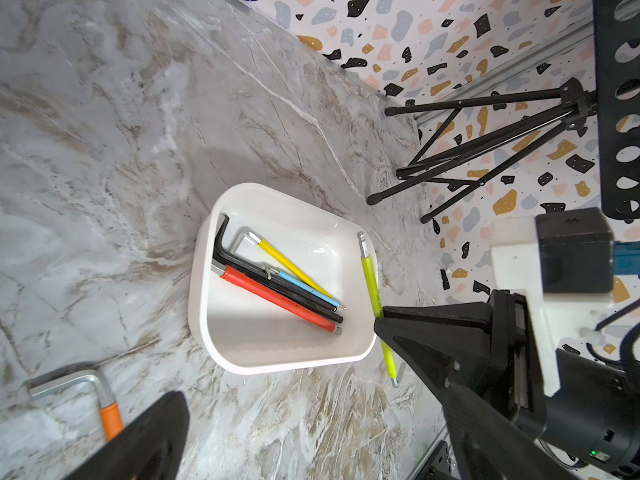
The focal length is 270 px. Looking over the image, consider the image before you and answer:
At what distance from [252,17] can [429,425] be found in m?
0.742

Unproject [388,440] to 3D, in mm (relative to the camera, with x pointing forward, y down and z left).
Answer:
(444, 317, -115)

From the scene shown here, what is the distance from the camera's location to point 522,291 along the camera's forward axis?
143 mm

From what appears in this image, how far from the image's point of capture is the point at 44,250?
0.194 metres

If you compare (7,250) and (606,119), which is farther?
(606,119)

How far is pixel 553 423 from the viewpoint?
6.02 inches

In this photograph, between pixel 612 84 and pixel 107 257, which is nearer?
pixel 107 257

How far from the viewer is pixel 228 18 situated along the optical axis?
34.6 centimetres

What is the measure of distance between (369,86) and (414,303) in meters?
0.461

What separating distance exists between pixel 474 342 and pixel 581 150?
25.76 inches

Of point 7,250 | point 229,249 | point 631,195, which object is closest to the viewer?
point 7,250

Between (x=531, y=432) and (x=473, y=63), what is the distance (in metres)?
0.702

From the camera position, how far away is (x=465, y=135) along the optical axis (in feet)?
2.380

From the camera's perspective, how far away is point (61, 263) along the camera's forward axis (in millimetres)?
199

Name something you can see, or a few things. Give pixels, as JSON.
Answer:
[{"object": "green key", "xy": [369, 279]}]

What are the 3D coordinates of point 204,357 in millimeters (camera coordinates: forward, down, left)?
(260, 109, 114)

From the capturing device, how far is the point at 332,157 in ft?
1.481

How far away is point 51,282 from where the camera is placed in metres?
0.194
